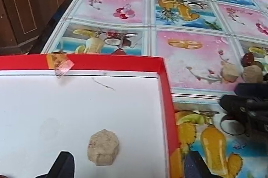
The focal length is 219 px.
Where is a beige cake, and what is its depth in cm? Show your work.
Position in the image: (103, 147)
Opposite edges: (103, 129), (103, 165)
Size in the image = 165 - 129 = 36 px
Physical size ≈ 3.1 cm
Distance = focal length · physical size / size in the image = 219 · 3.1 / 36 = 18.9 cm
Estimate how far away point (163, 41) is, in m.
0.32
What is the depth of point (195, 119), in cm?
23.0
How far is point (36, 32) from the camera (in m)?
1.46
